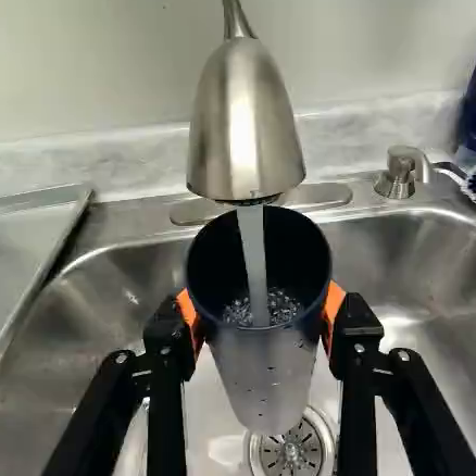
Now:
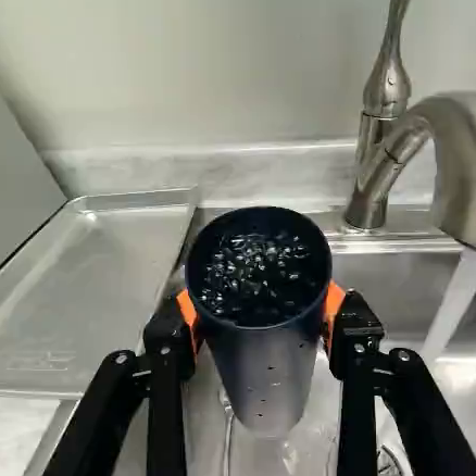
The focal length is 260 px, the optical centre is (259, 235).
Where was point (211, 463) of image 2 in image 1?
[128, 465]
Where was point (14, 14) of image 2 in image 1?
out of view
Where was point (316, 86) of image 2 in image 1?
[194, 61]
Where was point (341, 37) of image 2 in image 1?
[206, 6]
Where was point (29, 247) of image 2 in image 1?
out of view
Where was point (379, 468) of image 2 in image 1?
[299, 439]
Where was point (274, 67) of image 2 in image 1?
[143, 43]
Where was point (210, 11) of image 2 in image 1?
out of view
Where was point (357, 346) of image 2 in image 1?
on the gripper
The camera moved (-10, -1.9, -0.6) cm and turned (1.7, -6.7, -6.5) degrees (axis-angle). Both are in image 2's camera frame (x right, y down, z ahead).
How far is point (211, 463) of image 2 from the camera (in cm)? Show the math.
Match in image 1: (128, 465)
Lens distortion: too large to triangulate
Depth by eye ≈ 35.3 cm
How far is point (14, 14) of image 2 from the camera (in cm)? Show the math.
Match in image 1: out of view, so can't triangulate
Depth by eye ≈ 33.1 cm
